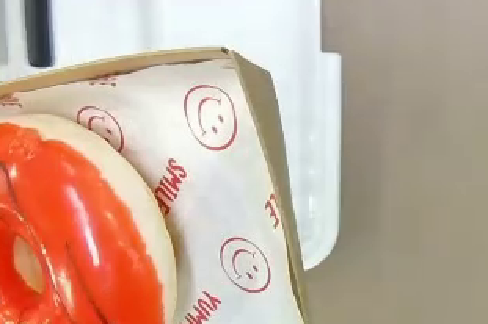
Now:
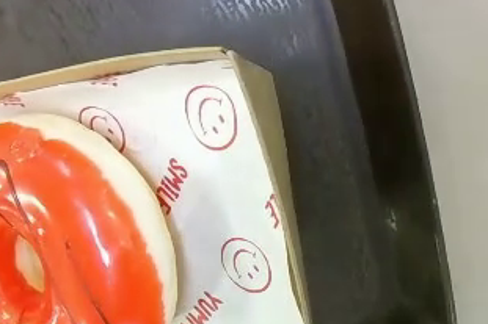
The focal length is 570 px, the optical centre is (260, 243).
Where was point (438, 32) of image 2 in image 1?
out of view
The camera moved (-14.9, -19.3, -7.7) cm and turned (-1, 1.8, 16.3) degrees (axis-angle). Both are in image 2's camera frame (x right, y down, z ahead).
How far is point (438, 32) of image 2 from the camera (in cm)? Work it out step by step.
In image 1: out of view, so can't triangulate
Depth by eye ≈ 42.2 cm
